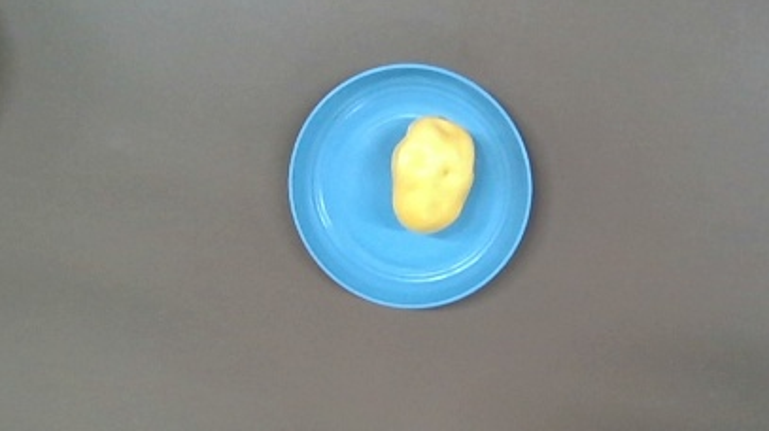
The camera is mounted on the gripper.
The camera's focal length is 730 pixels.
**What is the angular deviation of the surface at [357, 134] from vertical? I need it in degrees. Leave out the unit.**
81

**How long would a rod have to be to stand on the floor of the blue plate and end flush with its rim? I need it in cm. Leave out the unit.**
1.3

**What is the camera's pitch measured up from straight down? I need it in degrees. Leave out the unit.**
14

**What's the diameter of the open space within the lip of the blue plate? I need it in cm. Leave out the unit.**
18.6

